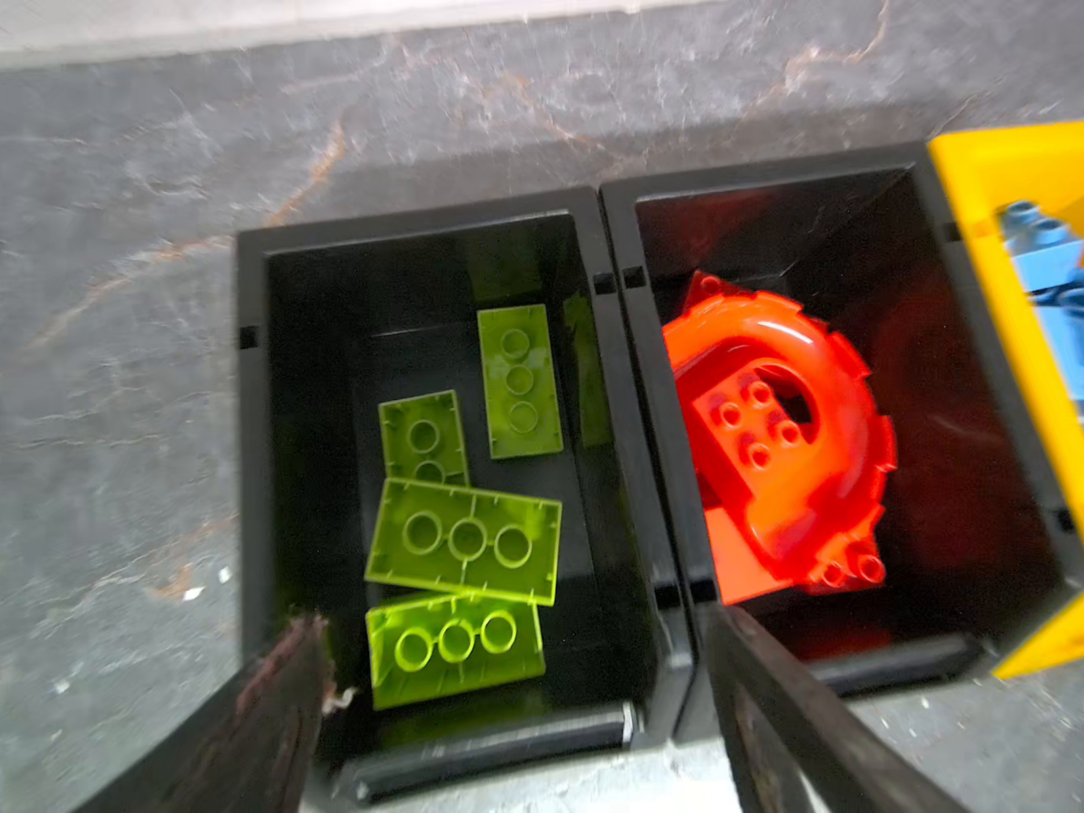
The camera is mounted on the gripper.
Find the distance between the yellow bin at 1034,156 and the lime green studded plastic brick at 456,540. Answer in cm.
24.7
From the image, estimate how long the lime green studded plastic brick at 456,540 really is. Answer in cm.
6.4
